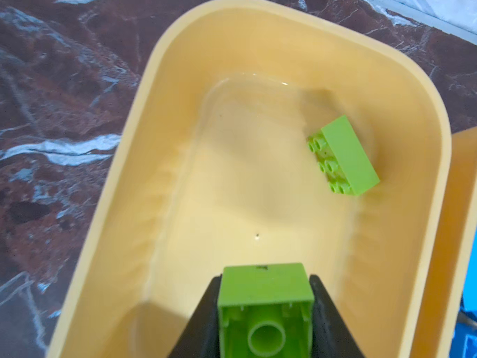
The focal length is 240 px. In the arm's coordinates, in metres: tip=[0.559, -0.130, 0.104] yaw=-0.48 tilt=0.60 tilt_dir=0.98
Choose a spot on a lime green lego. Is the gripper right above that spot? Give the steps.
Lime green lego: at (265, 311)
Going straight down, the gripper lands at: (264, 293)
Error right in the image ≈ -0.001 m
Error up in the image ≈ 0.003 m
Image right, in the arm's axes = (cos(yaw), sin(yaw)) = (cos(-0.48), sin(-0.48)) = (0.887, -0.462)
Image up, in the arm's axes = (-sin(yaw), cos(yaw)) = (0.462, 0.887)
Move = error right × image right + error up × image up = -0.001 × (0.887, -0.462) + 0.003 × (0.462, 0.887) = (0.000, 0.003) m
New position = tip + move = (0.559, -0.130) + (0.000, 0.003) = (0.559, -0.127) m
Length of the move = √(0.000² + 0.003²) = 0.003 m
Lined up (within 0.02 m)? 0.003 < 0.02, so yes
